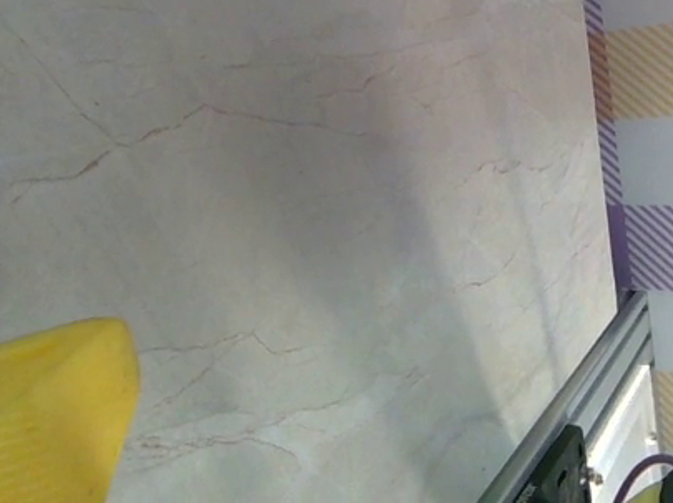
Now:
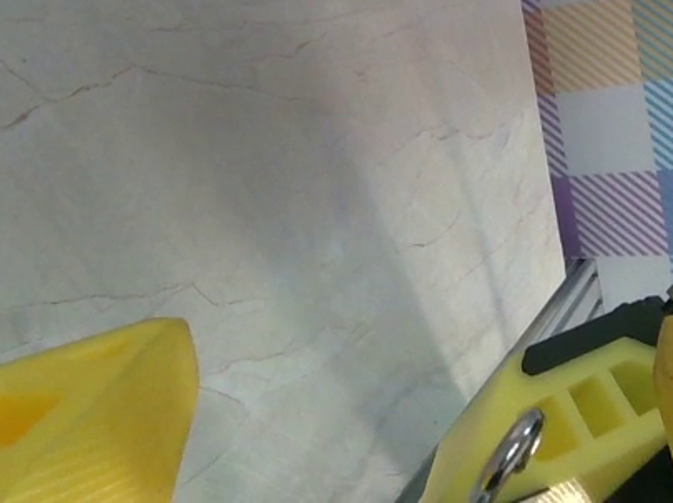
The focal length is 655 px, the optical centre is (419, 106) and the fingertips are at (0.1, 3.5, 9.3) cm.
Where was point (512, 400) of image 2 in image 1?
out of view
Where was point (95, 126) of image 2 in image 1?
[164, 171]
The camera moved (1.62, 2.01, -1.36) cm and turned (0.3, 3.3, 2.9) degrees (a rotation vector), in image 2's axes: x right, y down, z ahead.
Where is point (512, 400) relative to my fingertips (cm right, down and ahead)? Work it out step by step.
Match in image 1: out of view, so can't triangulate
Depth ≈ 12.9 cm
Right of the camera = (x − centre x) × depth / focal length = (512 − 419) × 12.9 / 655 = 1.8 cm
Down from the camera = (y − centre y) × depth / focal length = (400 − 106) × 12.9 / 655 = 5.8 cm
From the fingertips = (right, down, depth) − fingertips = (1.8, 5.8, 12.9) − (0.1, 3.5, 9.3) = (1.7, 2.3, 3.6) cm
Would the fingertips close on that exact spot? no
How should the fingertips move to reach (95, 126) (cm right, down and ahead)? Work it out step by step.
Match in image 1: (164, 171)
Lens distortion: small
Corrected for the turn = (164, 171) rotated by (-0.3, -3.3, -2.9) degrees = (123, 190)
Parallax in y = 190 − 126 = 64 px
Pixels from centre = 190 − 106 = 84 px
Depth = (focal length × move down − pixels from centre × move ahead) / parallax = (655 × 2.01 − 84 × (-1.36)) / 64 = (1316.55 − (-114.24)) / 64 = 1430.79 / 64 = 22.4 cm
Right of the camera = (x − centre x) × depth / focal length = (95 − 419) × 22.4 / 655 = -11.1 cm
Down from the camera = (y − centre y) × depth / focal length = (126 − 106) × 22.4 / 655 = 0.7 cm
From the fingertips = (right, down, depth) − fingertips = (-11.1, 0.7, 22.4) − (0.1, 3.5, 9.3) = (-11.2, -2.8, 13.1) cm
Would the fingertips close on that exact spot? no
